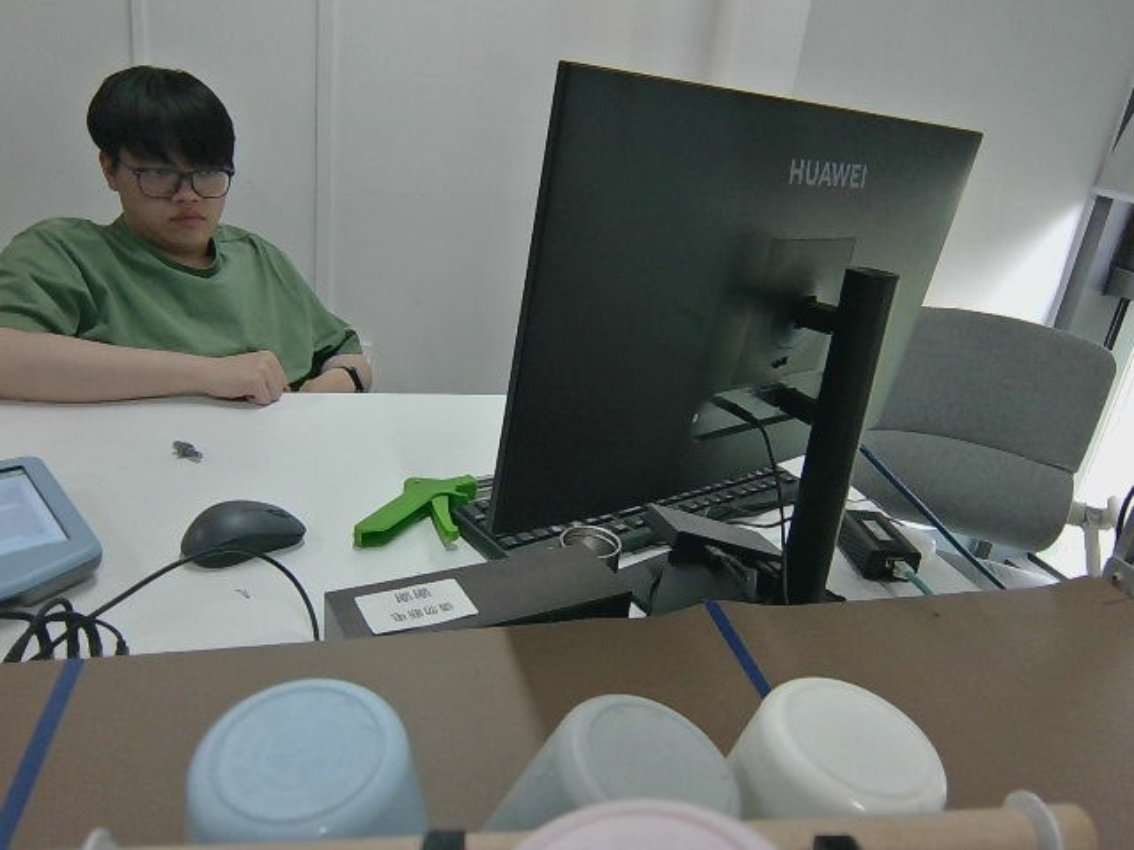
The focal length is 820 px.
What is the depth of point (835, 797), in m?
0.225
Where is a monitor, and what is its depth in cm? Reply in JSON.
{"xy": [709, 301], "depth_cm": 60.5}
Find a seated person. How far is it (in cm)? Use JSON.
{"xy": [160, 301], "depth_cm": 119.7}
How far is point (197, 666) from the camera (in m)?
0.471
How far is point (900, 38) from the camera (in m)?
1.756
